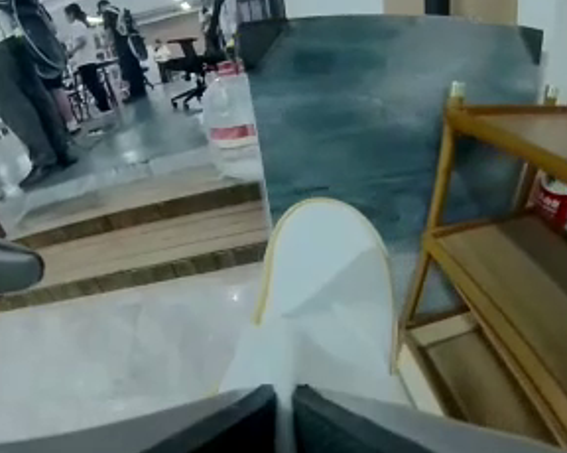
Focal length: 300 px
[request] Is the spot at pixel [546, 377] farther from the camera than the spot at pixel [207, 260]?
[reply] No.
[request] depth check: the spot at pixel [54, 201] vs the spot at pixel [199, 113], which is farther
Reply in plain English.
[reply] The spot at pixel [199, 113], by depth.
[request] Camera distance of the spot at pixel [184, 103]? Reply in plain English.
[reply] Somewhere near 2.821 m.
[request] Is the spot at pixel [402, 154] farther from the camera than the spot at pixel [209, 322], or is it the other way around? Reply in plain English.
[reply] The spot at pixel [209, 322] is further.
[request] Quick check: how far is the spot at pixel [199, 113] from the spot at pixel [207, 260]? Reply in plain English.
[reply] approx 1.789 m
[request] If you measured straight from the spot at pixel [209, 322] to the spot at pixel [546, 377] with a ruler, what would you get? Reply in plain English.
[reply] Around 0.926 m, point to point.
